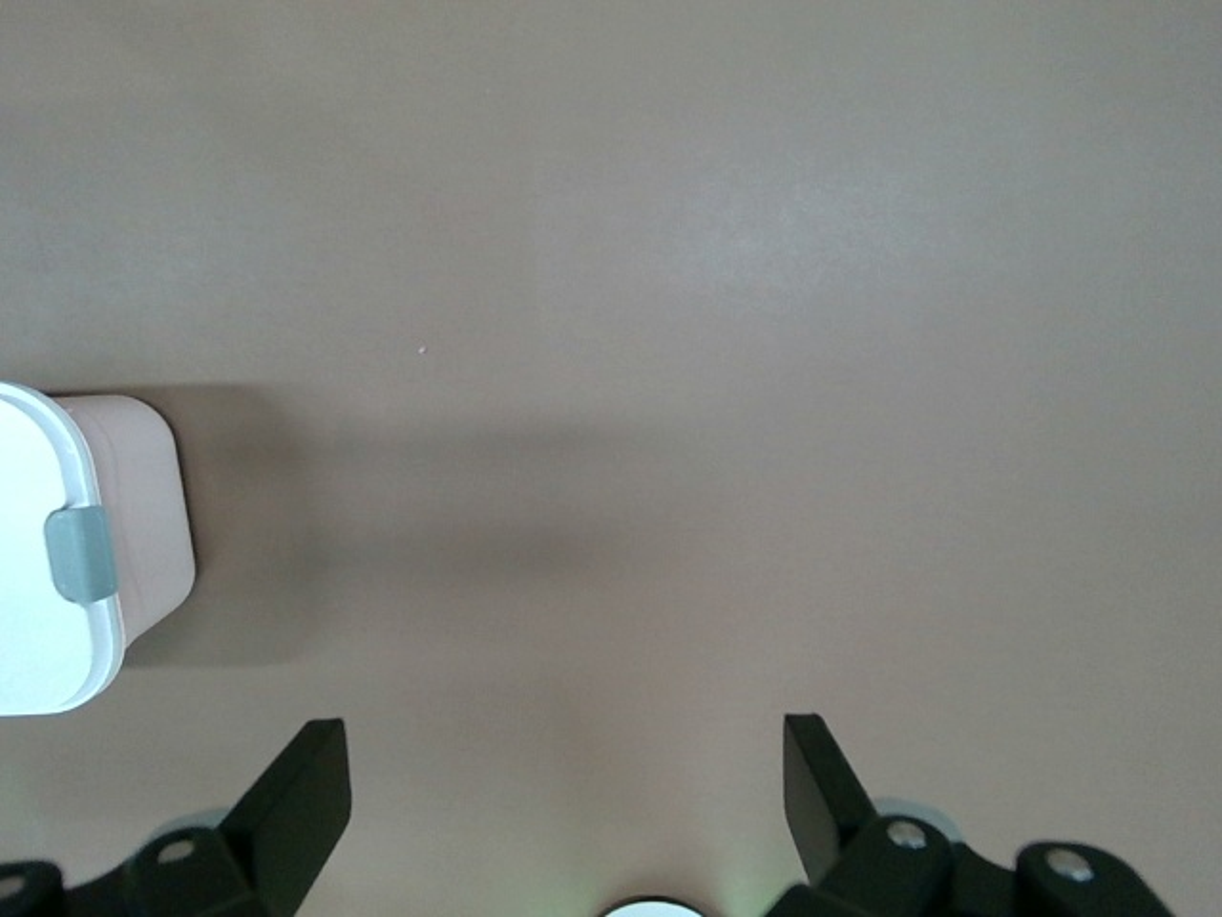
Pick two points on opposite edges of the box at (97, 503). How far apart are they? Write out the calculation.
Physical size ≈ 22.6 cm
Edge pixels: (97, 396), (97, 694)
Size in pixels = 694 − 396 = 298 px
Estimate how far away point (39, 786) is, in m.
0.72
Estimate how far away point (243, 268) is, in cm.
61.0
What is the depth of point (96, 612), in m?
0.51
